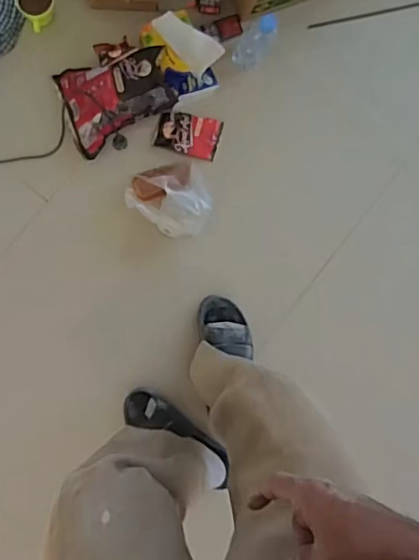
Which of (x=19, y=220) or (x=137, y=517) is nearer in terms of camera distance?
(x=137, y=517)

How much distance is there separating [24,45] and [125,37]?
0.735 feet

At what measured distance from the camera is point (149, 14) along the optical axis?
1.13 m

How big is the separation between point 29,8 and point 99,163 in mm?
358

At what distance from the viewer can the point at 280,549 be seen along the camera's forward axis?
59.4cm

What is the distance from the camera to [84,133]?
1.12m

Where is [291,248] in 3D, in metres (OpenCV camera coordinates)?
(0.210, -0.088, 1.436)

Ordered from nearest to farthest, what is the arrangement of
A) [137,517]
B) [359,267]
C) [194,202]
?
[137,517], [194,202], [359,267]

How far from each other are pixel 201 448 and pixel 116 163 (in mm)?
629

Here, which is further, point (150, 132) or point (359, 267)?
point (359, 267)

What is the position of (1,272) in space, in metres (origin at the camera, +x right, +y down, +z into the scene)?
(-0.473, -0.021, 1.208)

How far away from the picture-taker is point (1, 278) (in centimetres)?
121.1

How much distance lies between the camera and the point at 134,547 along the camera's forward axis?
0.71 metres

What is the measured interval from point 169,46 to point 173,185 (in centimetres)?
29.5

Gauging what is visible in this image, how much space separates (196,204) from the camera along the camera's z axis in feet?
3.63

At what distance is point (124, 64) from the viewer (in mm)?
1070

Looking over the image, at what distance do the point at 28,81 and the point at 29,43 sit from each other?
8.7 centimetres

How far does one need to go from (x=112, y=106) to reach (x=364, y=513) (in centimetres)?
84.4

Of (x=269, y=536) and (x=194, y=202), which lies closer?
(x=269, y=536)

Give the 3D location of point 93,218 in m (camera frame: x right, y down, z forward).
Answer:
(-0.268, -0.144, 1.224)

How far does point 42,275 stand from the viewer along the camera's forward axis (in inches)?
48.14

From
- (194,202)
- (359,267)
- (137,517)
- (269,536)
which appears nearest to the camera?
(269,536)

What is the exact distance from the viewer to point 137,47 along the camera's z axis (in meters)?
1.15
